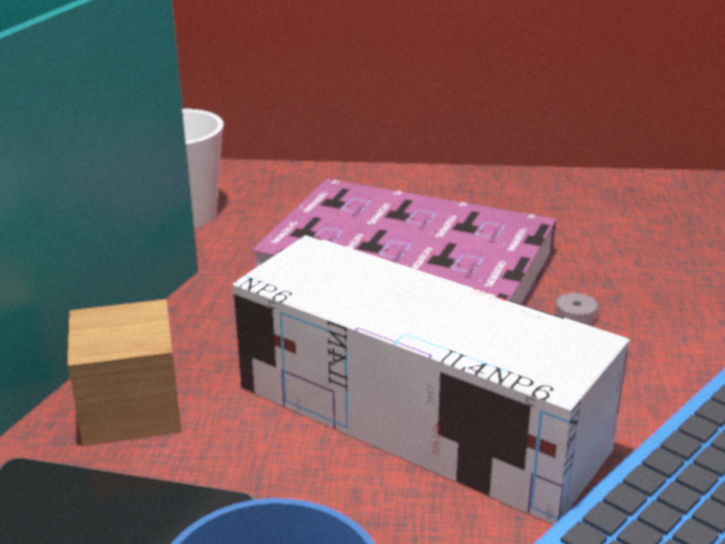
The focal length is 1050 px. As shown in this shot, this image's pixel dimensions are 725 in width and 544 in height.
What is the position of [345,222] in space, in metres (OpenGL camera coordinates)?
(-0.013, 0.036, -0.768)

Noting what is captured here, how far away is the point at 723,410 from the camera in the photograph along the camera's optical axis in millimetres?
595

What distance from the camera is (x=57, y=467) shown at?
0.565 meters

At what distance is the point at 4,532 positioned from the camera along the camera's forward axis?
523 millimetres

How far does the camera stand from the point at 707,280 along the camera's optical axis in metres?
0.750

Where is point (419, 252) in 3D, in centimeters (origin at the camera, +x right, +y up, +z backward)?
(3.9, 1.4, -72.9)

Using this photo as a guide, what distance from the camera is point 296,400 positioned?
61.5 centimetres

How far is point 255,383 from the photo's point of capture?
630 millimetres

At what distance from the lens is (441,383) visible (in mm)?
542

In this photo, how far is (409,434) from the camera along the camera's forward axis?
572 millimetres

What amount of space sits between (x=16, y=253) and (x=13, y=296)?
2.5cm

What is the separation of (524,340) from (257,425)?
166 millimetres

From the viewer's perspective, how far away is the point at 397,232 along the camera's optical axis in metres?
0.754

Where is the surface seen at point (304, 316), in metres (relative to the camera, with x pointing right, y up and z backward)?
(-0.032, -0.025, -0.580)
